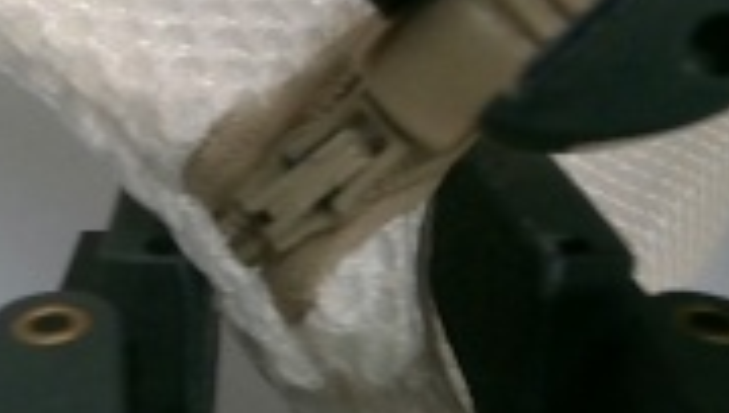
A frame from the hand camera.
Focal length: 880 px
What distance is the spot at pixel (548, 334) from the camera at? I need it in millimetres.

72 mm

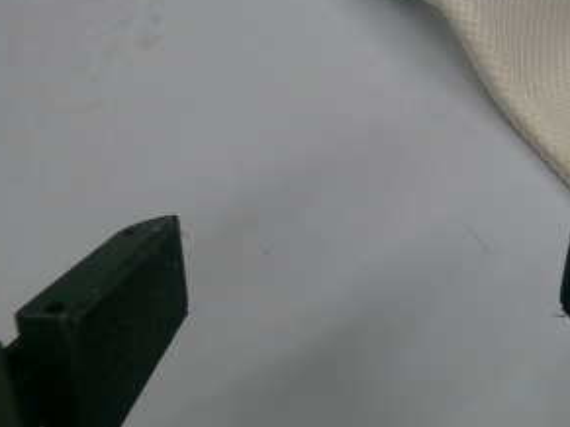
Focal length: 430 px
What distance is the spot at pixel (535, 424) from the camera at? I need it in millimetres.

119 mm

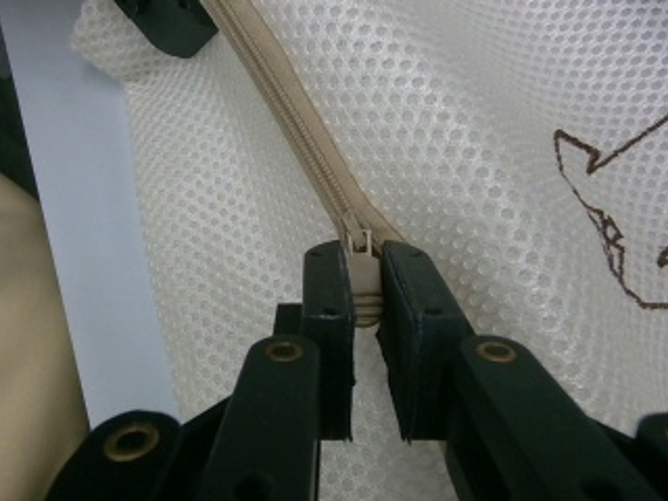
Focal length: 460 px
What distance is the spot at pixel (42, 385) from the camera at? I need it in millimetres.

187 mm

